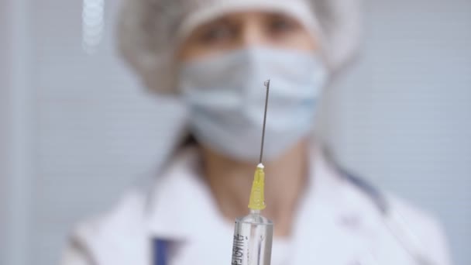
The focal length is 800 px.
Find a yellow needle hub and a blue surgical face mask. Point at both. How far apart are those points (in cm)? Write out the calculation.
Yellow needle hub: at (258, 190), depth ≈ 42.7 cm
Blue surgical face mask: at (244, 99), depth ≈ 67.0 cm
Offset across the image ≈ 5.9 cm
Depth offset = 67.0 − 42.7 = 24.3 cm
Distance = √(offset across the image² + depth offset²) = √(5.9² + 24.3²) = 25.0 cm
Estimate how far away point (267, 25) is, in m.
0.688
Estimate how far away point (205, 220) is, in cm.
67.4
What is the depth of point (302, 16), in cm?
69.7
